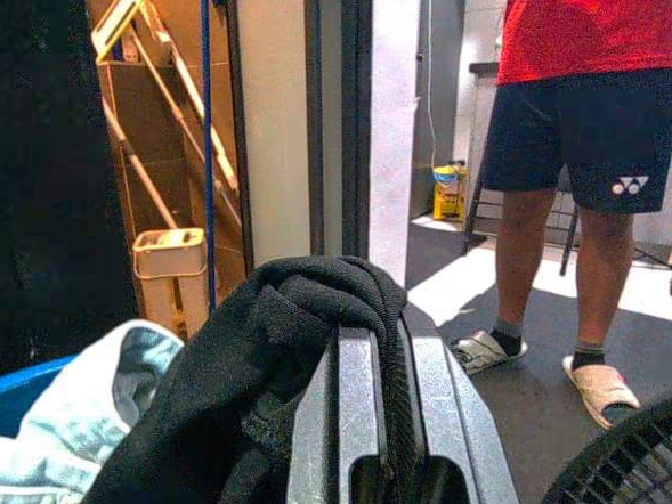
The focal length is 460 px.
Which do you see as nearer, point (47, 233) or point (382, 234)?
point (47, 233)

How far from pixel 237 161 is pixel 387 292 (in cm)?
115.0

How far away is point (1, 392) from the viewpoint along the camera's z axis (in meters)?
0.307

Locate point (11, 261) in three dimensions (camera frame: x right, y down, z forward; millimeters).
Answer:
(-244, 7, 339)

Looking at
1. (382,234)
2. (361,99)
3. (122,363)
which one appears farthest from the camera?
(382,234)

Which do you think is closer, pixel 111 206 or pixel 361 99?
pixel 111 206

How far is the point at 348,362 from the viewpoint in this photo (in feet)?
0.266

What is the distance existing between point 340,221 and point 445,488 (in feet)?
3.386

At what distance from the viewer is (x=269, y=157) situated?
110.0 centimetres

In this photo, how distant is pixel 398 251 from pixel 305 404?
1216 mm

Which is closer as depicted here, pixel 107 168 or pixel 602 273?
pixel 107 168

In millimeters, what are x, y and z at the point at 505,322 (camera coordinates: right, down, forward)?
(436, 180, 1197)

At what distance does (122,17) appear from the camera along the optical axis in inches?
51.40

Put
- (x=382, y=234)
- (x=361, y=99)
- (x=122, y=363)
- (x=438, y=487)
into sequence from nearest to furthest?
(x=438, y=487), (x=122, y=363), (x=361, y=99), (x=382, y=234)

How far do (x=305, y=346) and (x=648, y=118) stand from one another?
1.010 metres

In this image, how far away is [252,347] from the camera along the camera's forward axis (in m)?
0.109

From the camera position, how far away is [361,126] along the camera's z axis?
3.403 ft

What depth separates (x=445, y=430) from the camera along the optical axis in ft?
0.232

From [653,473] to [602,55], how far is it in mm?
853

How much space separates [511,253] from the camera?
112.4cm

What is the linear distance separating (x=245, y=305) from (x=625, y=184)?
100.3 cm

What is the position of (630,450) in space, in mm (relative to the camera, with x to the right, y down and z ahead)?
(149, 101, 238)

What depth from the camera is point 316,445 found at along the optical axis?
69 mm
